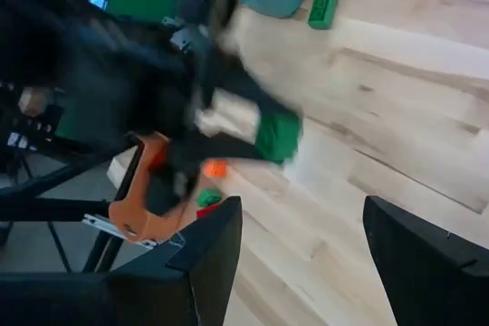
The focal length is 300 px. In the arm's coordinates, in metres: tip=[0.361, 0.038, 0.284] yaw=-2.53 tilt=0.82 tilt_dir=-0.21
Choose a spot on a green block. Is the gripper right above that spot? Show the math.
Green block: at (321, 19)
Spot straight below the gripper: (438, 217)
Gap right in the picture ≈ -0.132 m
Gap up in the picture ≈ 0.304 m
Picture right, in the arm's axes = (cos(yaw), sin(yaw)) = (cos(-2.53), sin(-2.53)) = (-0.819, -0.574)
Picture up, in the arm's axes = (-sin(yaw), cos(yaw)) = (0.574, -0.819)
Move = gap right × picture right + gap up × picture up = -0.132 × (-0.819, -0.574) + 0.304 × (0.574, -0.819) = (0.283, -0.173) m
New position = tip + move = (0.361, 0.038) + (0.283, -0.173) = (0.644, -0.135) m
Distance to move = √(0.283² + (-0.173)²) = 0.332 m
Lined up (within 0.02 m)? 0.332 ≥ 0.02, so no
